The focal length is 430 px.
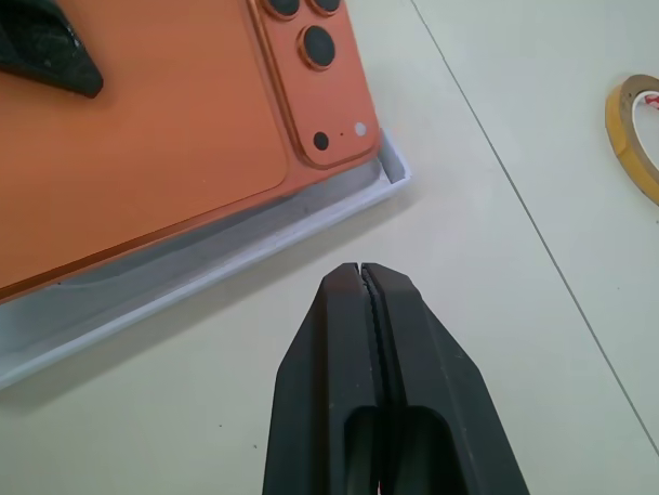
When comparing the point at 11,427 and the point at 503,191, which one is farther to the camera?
the point at 503,191

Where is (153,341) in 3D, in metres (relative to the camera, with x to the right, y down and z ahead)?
(-0.064, 0.034, 0.154)

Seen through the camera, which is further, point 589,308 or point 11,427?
point 589,308

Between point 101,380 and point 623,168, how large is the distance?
33.6 cm

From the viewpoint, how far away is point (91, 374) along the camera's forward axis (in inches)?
5.67

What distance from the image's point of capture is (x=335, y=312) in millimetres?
75

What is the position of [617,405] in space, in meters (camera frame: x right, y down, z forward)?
(0.149, 0.082, 0.221)

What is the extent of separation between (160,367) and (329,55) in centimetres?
13.4

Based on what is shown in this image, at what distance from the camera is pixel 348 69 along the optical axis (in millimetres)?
176

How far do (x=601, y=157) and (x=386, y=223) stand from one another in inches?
7.38

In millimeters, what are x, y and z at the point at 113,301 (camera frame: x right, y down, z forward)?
(-79, 20, 153)

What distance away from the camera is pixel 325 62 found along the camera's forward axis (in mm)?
166

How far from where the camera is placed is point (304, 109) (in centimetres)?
16.3

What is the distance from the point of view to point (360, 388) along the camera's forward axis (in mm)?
60

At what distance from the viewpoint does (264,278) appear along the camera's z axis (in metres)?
0.176

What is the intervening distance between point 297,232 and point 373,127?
56 mm

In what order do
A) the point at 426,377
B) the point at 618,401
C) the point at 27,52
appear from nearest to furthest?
the point at 426,377, the point at 27,52, the point at 618,401

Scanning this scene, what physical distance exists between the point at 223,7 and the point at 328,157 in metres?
0.064

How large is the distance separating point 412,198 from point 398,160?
0.021 m

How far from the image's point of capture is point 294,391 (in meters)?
0.064

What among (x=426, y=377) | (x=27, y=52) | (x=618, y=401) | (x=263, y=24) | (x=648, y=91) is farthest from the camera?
(x=648, y=91)

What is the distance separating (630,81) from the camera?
0.322m

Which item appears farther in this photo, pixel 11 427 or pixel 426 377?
pixel 11 427
